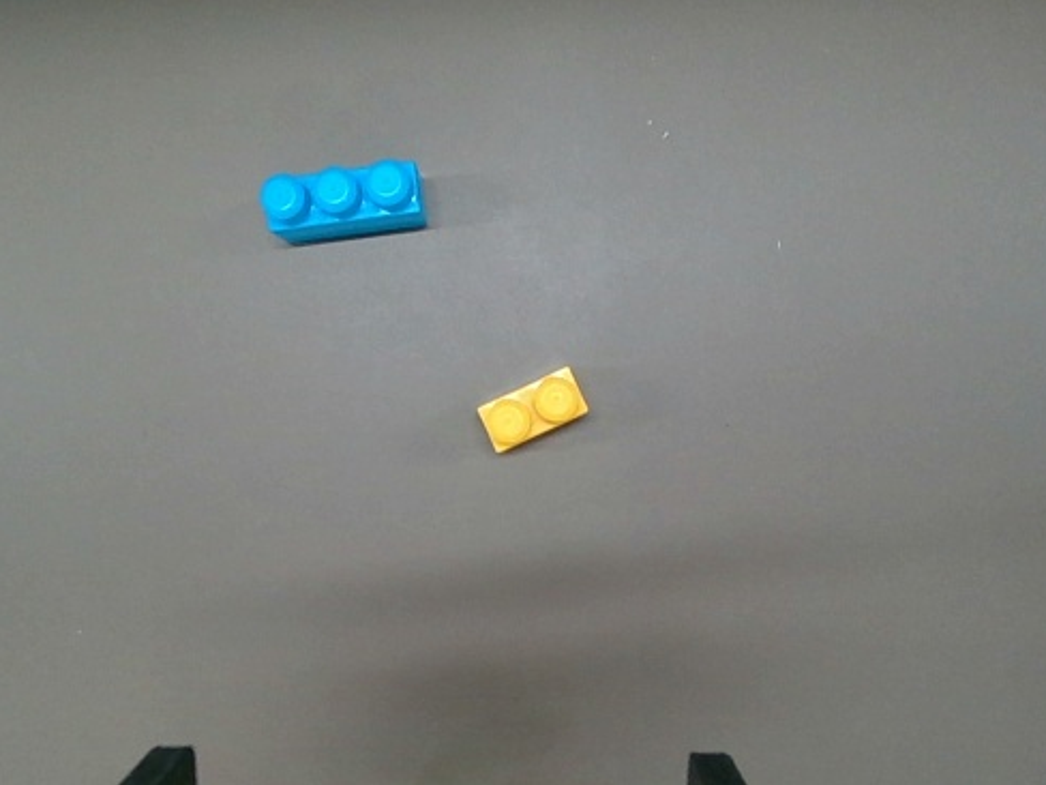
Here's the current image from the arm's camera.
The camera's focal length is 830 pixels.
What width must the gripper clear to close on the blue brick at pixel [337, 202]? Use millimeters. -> I'd estimate 44 millimeters.
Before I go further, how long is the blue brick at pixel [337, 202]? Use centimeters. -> 9.4 centimeters.
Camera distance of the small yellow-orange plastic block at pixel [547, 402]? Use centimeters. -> The camera is 50.4 centimeters from the small yellow-orange plastic block at pixel [547, 402].
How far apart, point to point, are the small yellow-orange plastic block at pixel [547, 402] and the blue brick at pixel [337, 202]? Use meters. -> It's about 0.173 meters.
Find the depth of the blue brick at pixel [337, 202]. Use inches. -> About 19.4 inches.
